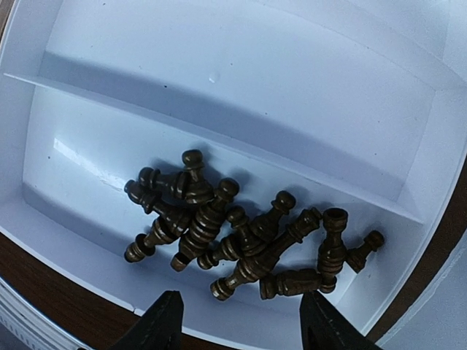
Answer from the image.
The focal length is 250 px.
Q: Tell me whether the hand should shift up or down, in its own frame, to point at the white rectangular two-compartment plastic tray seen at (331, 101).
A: Up
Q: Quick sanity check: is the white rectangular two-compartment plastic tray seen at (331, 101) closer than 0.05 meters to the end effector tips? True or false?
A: False
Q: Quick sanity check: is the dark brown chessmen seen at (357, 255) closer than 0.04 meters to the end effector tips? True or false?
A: False
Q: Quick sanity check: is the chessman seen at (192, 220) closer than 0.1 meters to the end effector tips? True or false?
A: True
